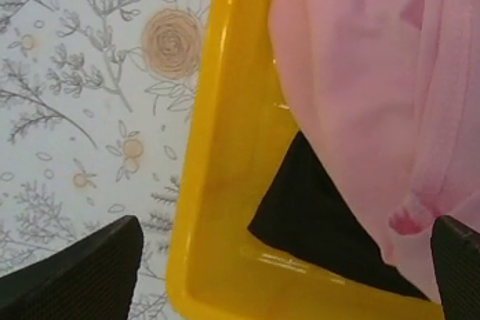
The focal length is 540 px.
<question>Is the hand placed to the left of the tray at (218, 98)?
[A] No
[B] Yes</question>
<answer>A</answer>
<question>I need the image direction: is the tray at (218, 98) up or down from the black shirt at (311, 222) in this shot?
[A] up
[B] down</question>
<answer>A</answer>
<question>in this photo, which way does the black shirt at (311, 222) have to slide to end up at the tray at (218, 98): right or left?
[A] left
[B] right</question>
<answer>A</answer>
